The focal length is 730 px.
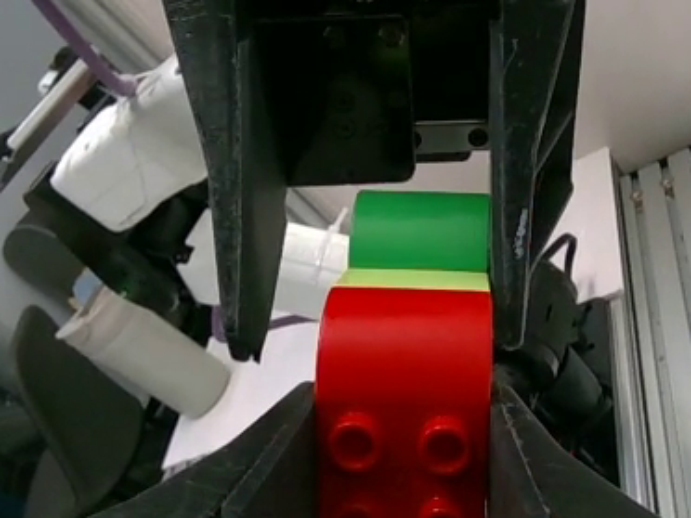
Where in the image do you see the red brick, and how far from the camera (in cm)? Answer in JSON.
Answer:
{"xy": [400, 461], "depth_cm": 12.8}

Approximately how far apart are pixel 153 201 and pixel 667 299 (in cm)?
38.3

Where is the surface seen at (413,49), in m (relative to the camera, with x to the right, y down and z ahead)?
(0.018, -0.056, 0.197)

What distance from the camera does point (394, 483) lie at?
0.128 m

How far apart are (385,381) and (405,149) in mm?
99

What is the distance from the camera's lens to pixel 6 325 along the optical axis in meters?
2.662

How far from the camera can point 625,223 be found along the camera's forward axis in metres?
0.636

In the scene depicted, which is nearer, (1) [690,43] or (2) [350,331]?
(2) [350,331]

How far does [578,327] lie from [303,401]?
479mm

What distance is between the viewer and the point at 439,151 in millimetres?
215

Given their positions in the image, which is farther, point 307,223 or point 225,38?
point 307,223

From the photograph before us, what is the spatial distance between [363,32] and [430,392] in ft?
0.349

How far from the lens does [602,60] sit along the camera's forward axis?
25.21 inches

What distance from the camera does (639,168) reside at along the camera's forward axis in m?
0.682

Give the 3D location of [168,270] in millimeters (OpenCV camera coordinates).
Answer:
(-118, 8, 508)

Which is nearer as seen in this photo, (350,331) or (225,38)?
(350,331)

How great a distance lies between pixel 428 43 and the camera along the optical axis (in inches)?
7.72

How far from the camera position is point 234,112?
163 mm
